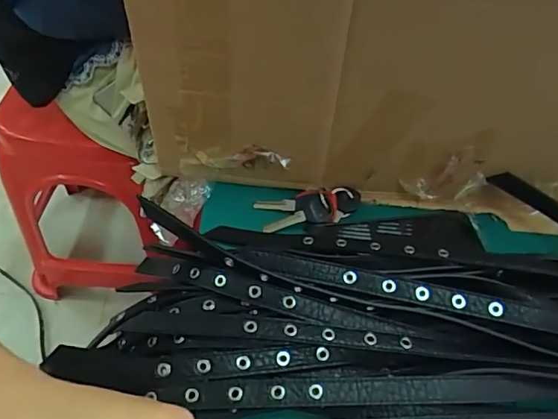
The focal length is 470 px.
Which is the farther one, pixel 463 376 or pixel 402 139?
pixel 402 139

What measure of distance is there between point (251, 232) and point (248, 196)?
4.8 centimetres

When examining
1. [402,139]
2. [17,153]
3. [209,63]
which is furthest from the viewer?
[17,153]

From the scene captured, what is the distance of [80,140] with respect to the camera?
837 millimetres

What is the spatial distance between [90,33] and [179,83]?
1.140 feet

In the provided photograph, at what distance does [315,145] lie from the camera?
0.505m

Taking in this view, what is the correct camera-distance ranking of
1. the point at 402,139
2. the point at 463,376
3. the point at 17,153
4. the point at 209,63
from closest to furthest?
the point at 463,376 < the point at 209,63 < the point at 402,139 < the point at 17,153

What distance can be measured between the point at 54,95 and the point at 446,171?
24.23 inches

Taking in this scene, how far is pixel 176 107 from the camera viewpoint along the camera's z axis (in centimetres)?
42.4

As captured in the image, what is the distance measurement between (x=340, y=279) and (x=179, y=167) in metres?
0.204

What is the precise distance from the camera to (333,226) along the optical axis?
45.0 cm

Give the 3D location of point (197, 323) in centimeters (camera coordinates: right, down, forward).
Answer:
(-6.4, 9.0, 37.9)

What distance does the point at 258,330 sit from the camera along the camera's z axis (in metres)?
0.366

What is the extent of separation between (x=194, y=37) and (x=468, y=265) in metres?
0.288

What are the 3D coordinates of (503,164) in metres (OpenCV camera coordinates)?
(0.213, -0.043, 0.439)

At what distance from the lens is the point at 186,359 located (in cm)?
36.3

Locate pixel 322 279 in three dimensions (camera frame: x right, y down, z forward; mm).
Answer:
(36, 58, 387)

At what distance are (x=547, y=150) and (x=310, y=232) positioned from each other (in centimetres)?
23.0

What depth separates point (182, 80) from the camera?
15.74 inches

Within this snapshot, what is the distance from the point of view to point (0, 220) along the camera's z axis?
1290mm

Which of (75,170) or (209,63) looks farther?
(75,170)

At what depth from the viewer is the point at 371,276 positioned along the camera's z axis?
0.386 meters
